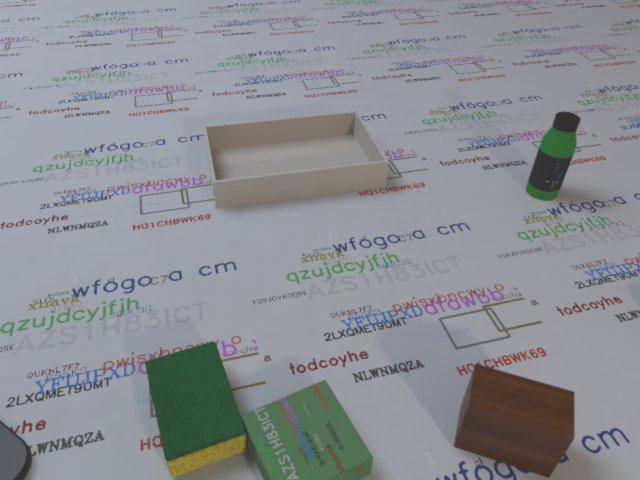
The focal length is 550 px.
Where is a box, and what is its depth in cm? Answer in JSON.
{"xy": [306, 438], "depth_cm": 44.0}
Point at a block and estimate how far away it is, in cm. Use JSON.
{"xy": [516, 420], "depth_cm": 41.6}
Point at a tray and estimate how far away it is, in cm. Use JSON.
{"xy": [292, 153], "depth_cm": 80.8}
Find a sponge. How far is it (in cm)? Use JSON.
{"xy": [195, 408], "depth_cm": 45.3}
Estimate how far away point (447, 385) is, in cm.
51.4
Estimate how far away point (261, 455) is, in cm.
42.8
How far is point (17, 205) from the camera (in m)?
0.704
